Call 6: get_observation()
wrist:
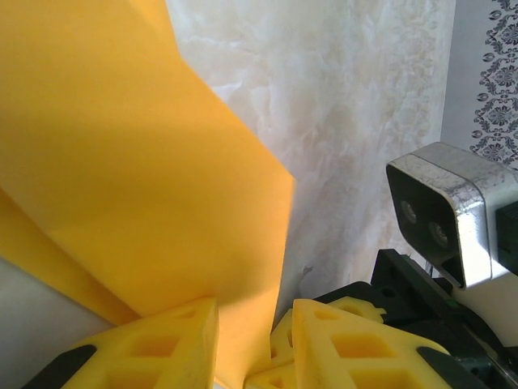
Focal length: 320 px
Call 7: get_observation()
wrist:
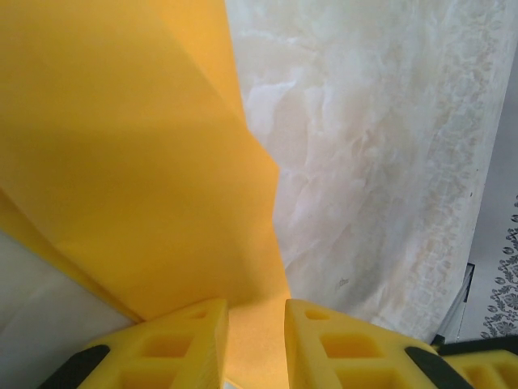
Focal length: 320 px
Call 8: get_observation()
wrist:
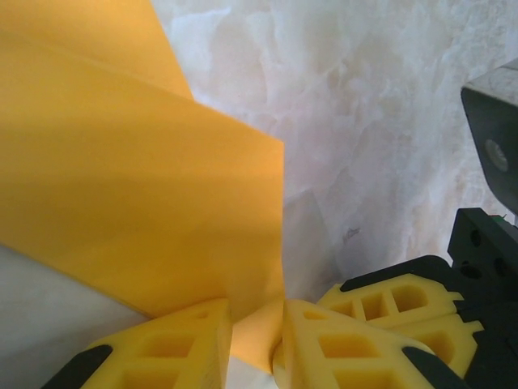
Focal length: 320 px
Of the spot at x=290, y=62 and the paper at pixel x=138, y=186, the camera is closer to the paper at pixel x=138, y=186.
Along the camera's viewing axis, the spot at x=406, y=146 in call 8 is 17.9 cm out.
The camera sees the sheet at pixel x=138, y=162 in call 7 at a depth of 6.3 cm.
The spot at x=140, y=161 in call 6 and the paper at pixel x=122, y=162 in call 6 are 0.4 cm apart.
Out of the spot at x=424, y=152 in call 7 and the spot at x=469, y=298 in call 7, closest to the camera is the spot at x=424, y=152 in call 7.
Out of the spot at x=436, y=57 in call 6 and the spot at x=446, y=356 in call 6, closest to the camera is the spot at x=446, y=356 in call 6.
